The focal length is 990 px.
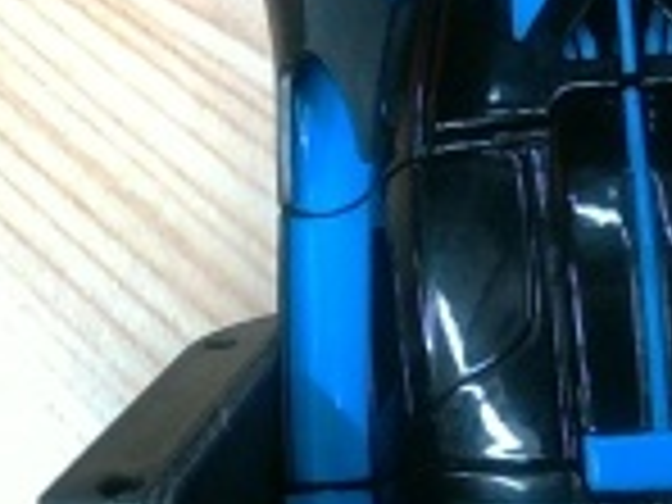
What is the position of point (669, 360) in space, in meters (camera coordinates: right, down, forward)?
(0.025, 0.008, 0.070)

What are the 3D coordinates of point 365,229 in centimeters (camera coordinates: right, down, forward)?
(0.3, -0.2, 8.1)

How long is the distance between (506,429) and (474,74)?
0.028 metres

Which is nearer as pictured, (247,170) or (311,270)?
(311,270)

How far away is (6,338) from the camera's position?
119 mm

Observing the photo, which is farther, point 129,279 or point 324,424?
point 129,279

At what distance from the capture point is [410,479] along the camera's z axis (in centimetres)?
7.6

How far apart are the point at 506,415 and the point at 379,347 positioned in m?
0.012

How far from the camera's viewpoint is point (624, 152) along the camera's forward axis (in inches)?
2.89

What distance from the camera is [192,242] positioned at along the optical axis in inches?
4.63

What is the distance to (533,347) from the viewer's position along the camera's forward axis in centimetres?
7.3

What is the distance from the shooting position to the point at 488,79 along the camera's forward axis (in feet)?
0.257

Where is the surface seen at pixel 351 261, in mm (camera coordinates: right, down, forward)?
(2, 1, 81)

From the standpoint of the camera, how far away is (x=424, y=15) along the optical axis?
8.1 cm

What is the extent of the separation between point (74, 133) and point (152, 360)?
0.029 meters

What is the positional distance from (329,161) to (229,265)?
36 mm

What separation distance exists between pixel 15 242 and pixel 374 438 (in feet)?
0.198

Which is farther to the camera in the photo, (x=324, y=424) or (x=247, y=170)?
(x=247, y=170)

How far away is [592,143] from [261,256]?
0.165 feet

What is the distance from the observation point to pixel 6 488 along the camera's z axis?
4.51 inches

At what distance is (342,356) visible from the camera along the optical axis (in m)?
0.080
